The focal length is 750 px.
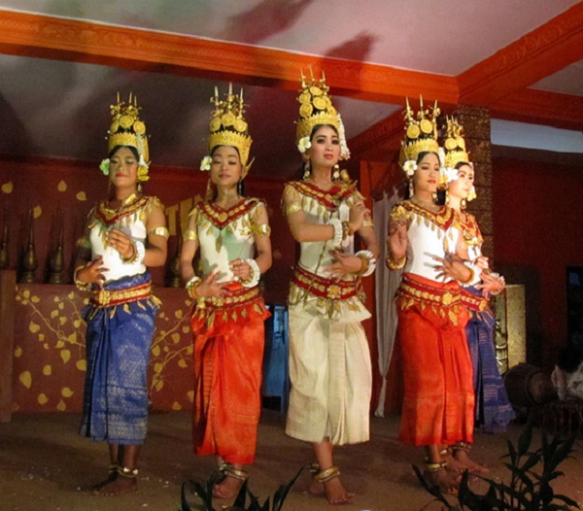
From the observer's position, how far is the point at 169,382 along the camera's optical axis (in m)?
6.99

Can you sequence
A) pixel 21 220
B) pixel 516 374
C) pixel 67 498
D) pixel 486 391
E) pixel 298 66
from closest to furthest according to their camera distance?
1. pixel 67 498
2. pixel 486 391
3. pixel 298 66
4. pixel 516 374
5. pixel 21 220

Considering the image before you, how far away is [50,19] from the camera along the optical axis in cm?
423

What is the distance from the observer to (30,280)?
22.8 ft

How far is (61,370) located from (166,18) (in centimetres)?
371

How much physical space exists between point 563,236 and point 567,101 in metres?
2.18

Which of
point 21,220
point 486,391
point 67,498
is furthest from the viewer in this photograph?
point 21,220

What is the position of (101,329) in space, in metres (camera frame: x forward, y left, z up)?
(3.15, 0.80, -0.31)

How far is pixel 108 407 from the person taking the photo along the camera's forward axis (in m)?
3.07

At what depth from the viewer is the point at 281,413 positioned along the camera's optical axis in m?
6.56

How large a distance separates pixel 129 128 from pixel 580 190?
577 cm

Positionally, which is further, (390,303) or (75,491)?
(390,303)

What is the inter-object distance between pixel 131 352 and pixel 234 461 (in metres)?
0.63

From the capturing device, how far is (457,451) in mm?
3646

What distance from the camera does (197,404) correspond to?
3096 millimetres

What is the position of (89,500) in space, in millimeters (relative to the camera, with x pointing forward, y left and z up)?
(2934, 791, -963)

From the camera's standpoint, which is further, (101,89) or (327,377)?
(101,89)

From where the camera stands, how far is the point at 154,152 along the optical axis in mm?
7234

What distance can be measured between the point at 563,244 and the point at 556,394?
226cm

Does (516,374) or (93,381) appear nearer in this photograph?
(93,381)

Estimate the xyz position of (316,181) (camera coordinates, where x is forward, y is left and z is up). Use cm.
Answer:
(326, -11, 32)

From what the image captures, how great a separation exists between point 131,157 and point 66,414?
3.93 meters

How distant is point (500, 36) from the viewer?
15.1 feet
